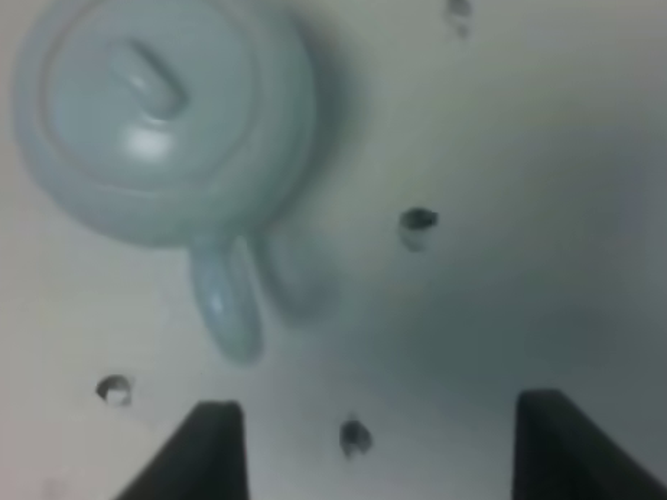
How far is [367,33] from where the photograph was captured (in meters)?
0.265

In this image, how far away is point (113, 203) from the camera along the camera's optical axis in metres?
0.194

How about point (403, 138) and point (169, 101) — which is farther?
point (403, 138)

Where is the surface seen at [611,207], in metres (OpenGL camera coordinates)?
(0.084, 0.013, -0.265)

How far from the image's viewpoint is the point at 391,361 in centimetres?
26.4

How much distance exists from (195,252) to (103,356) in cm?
7.7

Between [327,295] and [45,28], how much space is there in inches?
4.40

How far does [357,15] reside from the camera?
0.265 m

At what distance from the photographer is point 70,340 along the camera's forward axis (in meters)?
0.264

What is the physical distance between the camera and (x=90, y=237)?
0.866 feet

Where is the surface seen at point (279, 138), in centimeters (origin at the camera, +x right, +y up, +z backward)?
(-1.2, 2.5, -19.3)

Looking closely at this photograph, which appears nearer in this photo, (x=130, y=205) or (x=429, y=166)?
(x=130, y=205)

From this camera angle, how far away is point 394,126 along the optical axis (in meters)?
0.265

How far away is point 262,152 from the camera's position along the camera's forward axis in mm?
192

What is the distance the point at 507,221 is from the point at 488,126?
30mm

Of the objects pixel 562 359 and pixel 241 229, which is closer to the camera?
pixel 241 229

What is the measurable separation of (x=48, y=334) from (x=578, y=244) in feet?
0.526

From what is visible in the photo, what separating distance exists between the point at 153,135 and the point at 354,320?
0.100 m

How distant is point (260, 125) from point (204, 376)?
0.100 metres

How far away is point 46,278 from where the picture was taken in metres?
0.263

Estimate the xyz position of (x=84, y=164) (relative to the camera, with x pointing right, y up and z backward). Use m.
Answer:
(-0.054, 0.019, -0.190)
